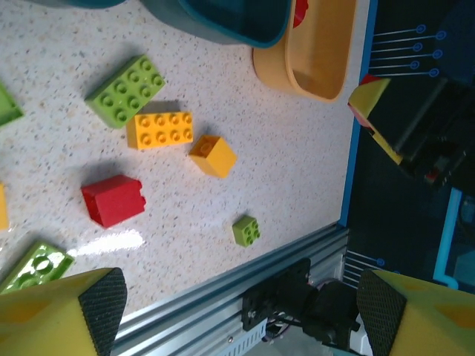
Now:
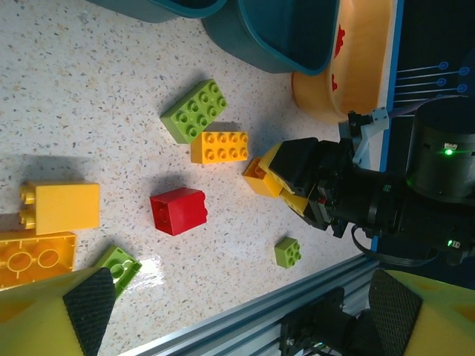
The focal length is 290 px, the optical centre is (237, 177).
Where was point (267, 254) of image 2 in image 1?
[224, 233]
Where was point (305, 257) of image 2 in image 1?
[267, 233]
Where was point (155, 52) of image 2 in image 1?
[70, 24]
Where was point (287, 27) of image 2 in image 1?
out of view
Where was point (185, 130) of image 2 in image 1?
[112, 114]
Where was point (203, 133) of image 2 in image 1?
[137, 116]
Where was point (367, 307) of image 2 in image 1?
[336, 273]
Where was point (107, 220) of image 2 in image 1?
[29, 216]
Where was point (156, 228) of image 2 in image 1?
[92, 218]
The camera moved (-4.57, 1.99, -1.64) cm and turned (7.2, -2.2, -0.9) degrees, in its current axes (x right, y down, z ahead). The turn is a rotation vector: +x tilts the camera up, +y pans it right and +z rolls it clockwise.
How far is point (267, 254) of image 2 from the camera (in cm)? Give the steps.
Match in image 1: (224, 233)
Lens distortion: small
With the camera's turn undone = (224, 233) rotated by (-7.2, 2.2, 0.9) degrees = (234, 272)
Shift in x = 234 − 267 = -33 px
Pixels from centre = 234 − 237 = -3 px
Depth = (focal length × move right − pixels from centre × move ahead) / shift = (290 × (-4.57) − (-3) × (-1.64)) / (-33) = (-1325.3 − 4.92) / (-33) = -1330.22 / (-33) = 40.3 cm
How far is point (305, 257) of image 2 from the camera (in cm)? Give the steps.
Match in image 1: (267, 233)
Lens distortion: small
With the camera's turn undone = (267, 233) rotated by (-7.2, 2.2, 0.9) degrees = (278, 273)
Shift in x = 278 − 305 = -27 px
Pixels from centre = 278 − 237 = 41 px
Depth = (focal length × move right − pixels from centre × move ahead) / shift = (290 × (-4.57) − 41 × (-1.64)) / (-27) = (-1325.3 − (-67.24)) / (-27) = -1258.06 / (-27) = 46.6 cm
